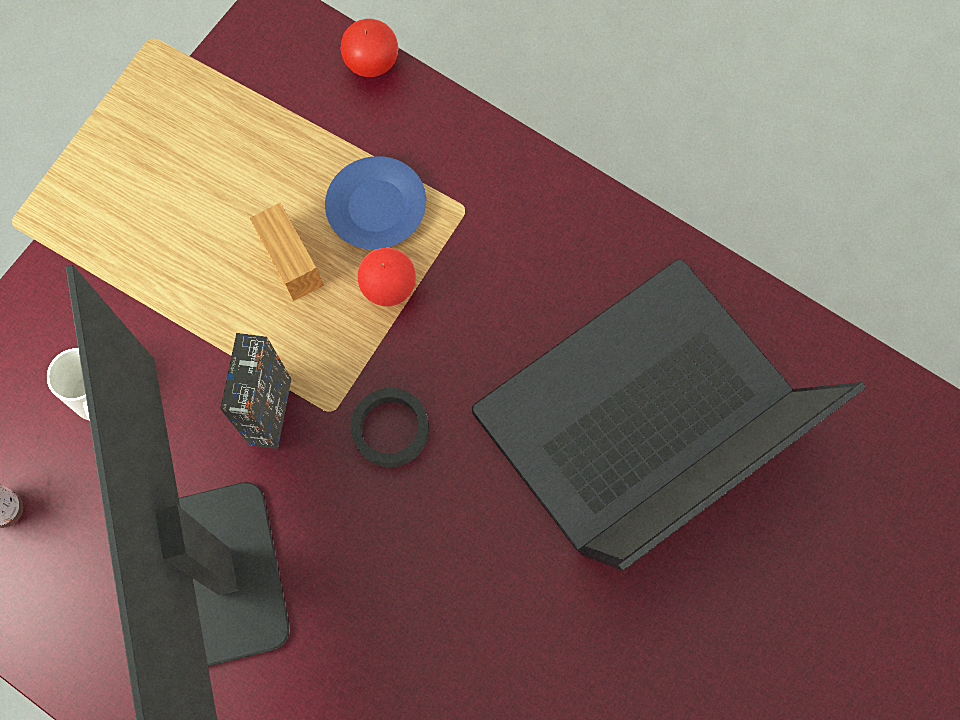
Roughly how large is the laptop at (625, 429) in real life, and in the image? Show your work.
Physical span ~ 35.3 cm
Opposite edges: (536, 496), (748, 337)
Span in pixels = sqrt((748 - 536)**2 + (496 - 337)**2) = 265 px
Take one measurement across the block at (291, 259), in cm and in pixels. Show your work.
Physical span ~ 12.4 cm
Opposite edges: (265, 210), (309, 292)
Span in pixels = sqrt((309 - 265)**2 + (292 - 210)**2) = 93 px
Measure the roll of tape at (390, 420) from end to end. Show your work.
Physical span ~ 10.4 cm
Opposite edges: (390, 388), (390, 466)
Span in pixels = 466 - 388 = 78 px
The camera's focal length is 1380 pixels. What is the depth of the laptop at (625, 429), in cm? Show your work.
Depth = focal length * physical span / span in pixels = 1380 * 35.3 / 265 = 183.8 cm
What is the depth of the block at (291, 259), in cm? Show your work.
Depth = focal length * physical span / span in pixels = 1380 * 12.4 / 93 = 184.0 cm
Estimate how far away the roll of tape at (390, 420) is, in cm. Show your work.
Depth = focal length * physical span / span in pixels = 1380 * 10.4 / 78 = 184.0 cm
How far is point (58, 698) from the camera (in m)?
1.728
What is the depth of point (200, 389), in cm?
184.5
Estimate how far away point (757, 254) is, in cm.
269.1
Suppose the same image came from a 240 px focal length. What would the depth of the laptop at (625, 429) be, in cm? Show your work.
Depth = focal length * physical span / span in pixels = 240 * 35.3 / 265 = 32.0 cm
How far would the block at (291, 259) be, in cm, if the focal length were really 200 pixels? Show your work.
Depth = focal length * physical span / span in pixels = 200 * 12.4 / 93 = 26.7 cm
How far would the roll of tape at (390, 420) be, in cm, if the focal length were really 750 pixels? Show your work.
Depth = focal length * physical span / span in pixels = 750 * 10.4 / 78 = 100.0 cm
